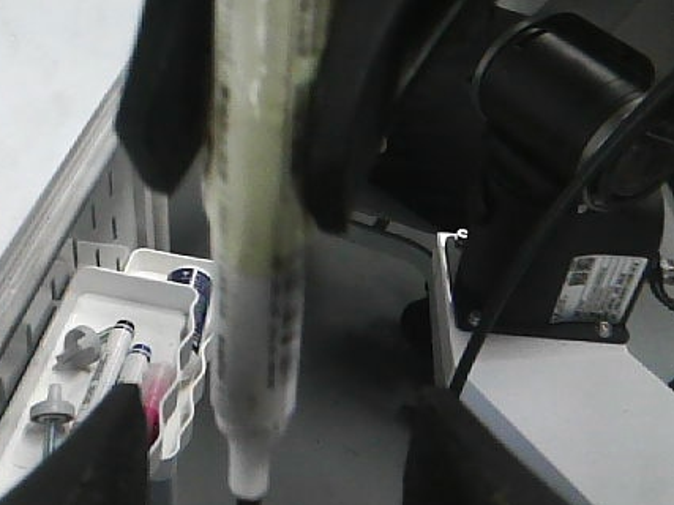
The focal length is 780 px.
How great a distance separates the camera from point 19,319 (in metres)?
0.303

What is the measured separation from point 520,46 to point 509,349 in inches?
6.55

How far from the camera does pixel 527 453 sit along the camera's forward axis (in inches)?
16.74

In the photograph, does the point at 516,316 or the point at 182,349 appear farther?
the point at 182,349

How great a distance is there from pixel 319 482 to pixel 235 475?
1.211 metres

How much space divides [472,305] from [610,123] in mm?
139

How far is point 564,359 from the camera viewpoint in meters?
0.449

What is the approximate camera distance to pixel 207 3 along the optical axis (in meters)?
0.112

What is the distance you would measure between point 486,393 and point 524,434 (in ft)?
0.090

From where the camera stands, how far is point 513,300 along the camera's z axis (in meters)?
0.433

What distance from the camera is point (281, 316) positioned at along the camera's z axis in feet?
0.380

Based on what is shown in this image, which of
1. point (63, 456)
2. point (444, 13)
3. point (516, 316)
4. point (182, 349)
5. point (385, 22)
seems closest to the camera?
point (63, 456)

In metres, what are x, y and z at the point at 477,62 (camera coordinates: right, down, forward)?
(0.073, -0.099, 0.408)

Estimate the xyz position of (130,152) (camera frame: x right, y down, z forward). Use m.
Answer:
(-0.031, -0.015, 0.114)

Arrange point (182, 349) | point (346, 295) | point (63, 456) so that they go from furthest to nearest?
point (346, 295), point (182, 349), point (63, 456)

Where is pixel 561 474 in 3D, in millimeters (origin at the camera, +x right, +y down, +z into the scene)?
(113, 112, 414)

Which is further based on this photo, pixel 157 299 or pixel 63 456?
pixel 157 299

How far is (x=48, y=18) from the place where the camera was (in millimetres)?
396

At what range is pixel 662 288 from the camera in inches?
17.96

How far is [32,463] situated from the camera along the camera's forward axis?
427 millimetres

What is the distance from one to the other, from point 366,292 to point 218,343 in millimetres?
1518

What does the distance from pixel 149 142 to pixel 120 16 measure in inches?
15.16

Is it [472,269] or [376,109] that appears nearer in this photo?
[376,109]
